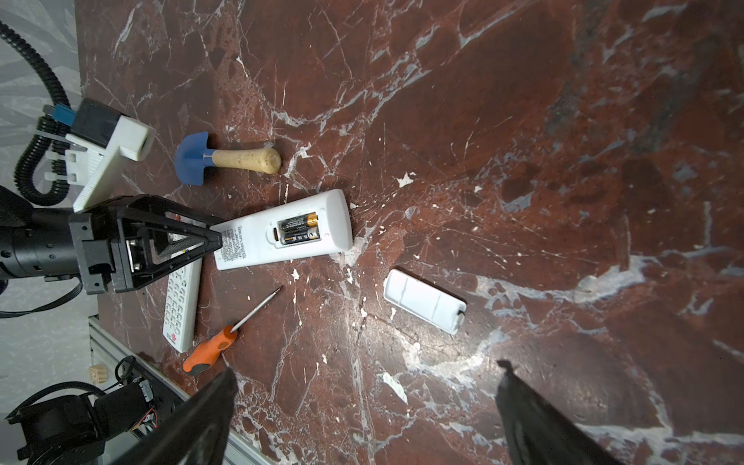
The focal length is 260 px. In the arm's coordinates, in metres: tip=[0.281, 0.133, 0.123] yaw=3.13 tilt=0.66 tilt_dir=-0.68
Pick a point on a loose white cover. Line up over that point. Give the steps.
Loose white cover: at (425, 300)
Spot straight below the gripper: (441, 297)
Error right in the picture ≈ -0.012 m
Error up in the picture ≈ -0.004 m
Picture right, in the arm's axes = (cos(yaw), sin(yaw)) = (cos(3.13), sin(3.13)) = (-1.000, 0.012)
Picture up, in the arm's axes = (-sin(yaw), cos(yaw)) = (-0.012, -1.000)
Move = error right × picture right + error up × picture up = -0.012 × (-1.000, 0.012) + (-0.004) × (-0.012, -1.000) = (0.012, 0.004) m
Target = tip + move = (0.281, 0.133) + (0.012, 0.004) = (0.293, 0.137) m
Distance to move = √(0.012² + 0.004²) = 0.013 m
Lined up before moving (within 0.02 m)? 0.013 < 0.02, so yes
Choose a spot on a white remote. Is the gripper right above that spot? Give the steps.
White remote: at (258, 242)
Spot straight below the gripper: (441, 297)
Error right in the picture ≈ -0.173 m
Error up in the picture ≈ 0.030 m
Picture right, in the arm's axes = (cos(yaw), sin(yaw)) = (cos(3.13), sin(3.13)) = (-1.000, 0.012)
Picture up, in the arm's axes = (-sin(yaw), cos(yaw)) = (-0.012, -1.000)
Move = error right × picture right + error up × picture up = -0.173 × (-1.000, 0.012) + 0.030 × (-0.012, -1.000) = (0.173, -0.032) m
Target = tip + move = (0.281, 0.133) + (0.173, -0.032) = (0.454, 0.101) m
Distance to move = √(0.173² + (-0.032)²) = 0.176 m
Lined up (within 0.02 m)? 0.176 ≥ 0.02, so no
